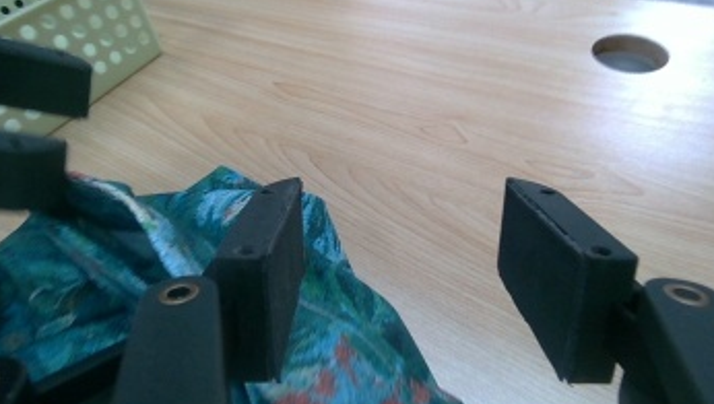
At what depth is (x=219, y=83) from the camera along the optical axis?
1.159 feet

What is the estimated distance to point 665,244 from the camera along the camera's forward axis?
0.217m

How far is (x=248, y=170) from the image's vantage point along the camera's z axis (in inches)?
11.25

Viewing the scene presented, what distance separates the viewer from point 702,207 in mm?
227

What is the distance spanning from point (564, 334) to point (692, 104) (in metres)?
0.281

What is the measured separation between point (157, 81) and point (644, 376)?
1.262ft

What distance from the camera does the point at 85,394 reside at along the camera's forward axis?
0.062m

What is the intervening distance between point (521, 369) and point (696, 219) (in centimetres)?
12.5

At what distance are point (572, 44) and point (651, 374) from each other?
328mm

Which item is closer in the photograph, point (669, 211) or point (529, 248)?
point (529, 248)

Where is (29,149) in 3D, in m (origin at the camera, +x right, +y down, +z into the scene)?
(-0.081, -0.013, 0.111)

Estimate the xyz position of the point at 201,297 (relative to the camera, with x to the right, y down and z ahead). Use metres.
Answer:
(-0.022, 0.014, 0.065)

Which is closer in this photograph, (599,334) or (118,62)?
(599,334)

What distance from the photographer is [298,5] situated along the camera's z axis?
1.389 feet

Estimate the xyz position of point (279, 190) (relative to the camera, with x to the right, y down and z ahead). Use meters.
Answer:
(-0.016, -0.002, 0.095)

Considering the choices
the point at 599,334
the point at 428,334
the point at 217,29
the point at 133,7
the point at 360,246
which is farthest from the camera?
the point at 217,29

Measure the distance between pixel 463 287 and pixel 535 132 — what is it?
120 millimetres

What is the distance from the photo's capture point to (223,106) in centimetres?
33.3

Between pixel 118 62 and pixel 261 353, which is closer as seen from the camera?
pixel 261 353

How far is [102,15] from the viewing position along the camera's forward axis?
0.332m

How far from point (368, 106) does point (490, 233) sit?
0.131 meters

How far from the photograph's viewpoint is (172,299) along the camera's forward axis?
2.59 inches

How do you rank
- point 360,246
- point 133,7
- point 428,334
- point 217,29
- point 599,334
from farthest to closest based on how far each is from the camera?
point 217,29, point 133,7, point 360,246, point 428,334, point 599,334
